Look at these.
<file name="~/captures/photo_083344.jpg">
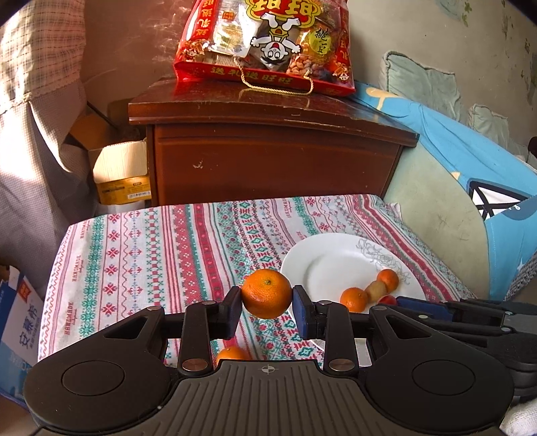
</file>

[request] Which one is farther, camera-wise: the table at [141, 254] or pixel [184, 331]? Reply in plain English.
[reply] The table at [141, 254].
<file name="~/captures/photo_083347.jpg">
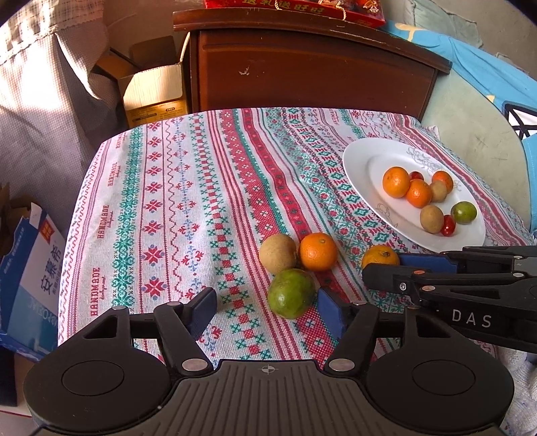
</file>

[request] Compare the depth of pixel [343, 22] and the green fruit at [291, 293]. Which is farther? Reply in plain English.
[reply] That's pixel [343, 22].
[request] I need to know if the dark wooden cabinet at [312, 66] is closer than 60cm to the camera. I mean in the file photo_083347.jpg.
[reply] yes
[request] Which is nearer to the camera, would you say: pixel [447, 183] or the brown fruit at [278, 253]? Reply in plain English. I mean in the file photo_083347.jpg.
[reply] The brown fruit at [278, 253], it seems.
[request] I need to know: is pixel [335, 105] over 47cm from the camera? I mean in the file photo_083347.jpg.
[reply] no
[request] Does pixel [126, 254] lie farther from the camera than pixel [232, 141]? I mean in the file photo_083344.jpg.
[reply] no
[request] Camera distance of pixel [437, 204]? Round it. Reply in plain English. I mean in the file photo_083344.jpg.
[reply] About 38cm from the camera.
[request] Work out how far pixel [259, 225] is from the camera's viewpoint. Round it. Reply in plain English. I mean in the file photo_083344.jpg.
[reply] Depth: 36cm.
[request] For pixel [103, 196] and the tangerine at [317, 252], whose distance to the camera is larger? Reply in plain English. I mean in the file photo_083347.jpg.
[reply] The farther one is pixel [103, 196].
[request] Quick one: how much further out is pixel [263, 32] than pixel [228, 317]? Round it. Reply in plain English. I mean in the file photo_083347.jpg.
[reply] 10cm behind.
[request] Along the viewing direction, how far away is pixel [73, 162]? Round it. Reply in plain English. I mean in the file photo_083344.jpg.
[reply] Somewhere near 35cm.
